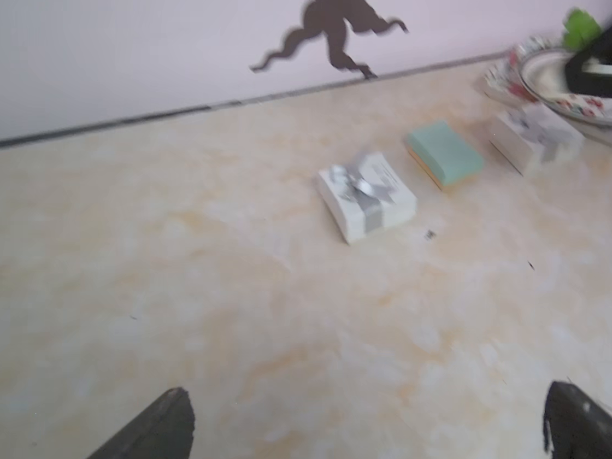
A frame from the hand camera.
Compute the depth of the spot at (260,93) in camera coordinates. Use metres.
About 0.560m from the camera.
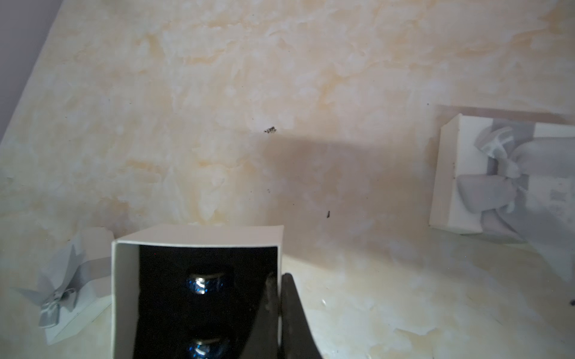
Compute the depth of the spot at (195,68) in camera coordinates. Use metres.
About 0.264m from the camera.
